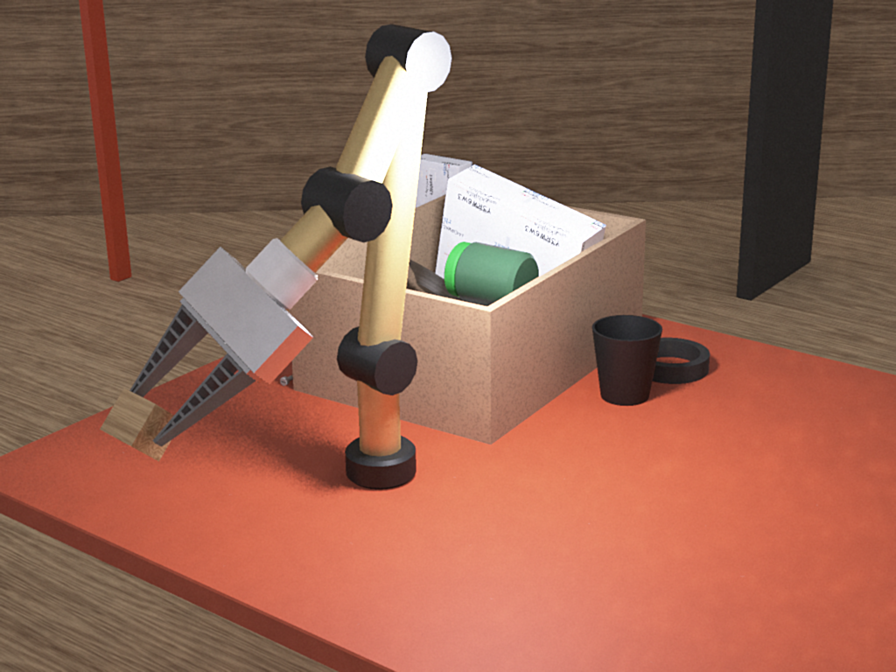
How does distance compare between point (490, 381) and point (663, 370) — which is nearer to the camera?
point (490, 381)

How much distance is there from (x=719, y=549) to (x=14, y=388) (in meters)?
2.376

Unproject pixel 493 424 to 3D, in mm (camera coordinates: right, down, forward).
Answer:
(53, 105, 1675)

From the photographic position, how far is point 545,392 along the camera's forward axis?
177.4 cm

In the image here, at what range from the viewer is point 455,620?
52.84 inches

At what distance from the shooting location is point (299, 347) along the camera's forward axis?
1.345 metres

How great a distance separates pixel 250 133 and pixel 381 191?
11.011 feet

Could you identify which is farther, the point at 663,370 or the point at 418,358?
the point at 663,370

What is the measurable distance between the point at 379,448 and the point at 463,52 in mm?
3144

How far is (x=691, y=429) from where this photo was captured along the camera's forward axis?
5.619 feet

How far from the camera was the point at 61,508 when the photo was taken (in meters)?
1.554

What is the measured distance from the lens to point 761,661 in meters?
1.276

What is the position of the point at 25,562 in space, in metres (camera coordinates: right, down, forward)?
(-0.798, 0.427, 2.681)

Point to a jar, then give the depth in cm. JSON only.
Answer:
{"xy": [487, 271], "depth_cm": 173.3}

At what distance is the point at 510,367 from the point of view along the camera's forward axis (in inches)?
66.28

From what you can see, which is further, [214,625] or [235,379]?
[214,625]

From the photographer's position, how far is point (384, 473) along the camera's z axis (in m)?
1.573

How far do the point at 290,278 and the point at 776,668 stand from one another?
1.877ft
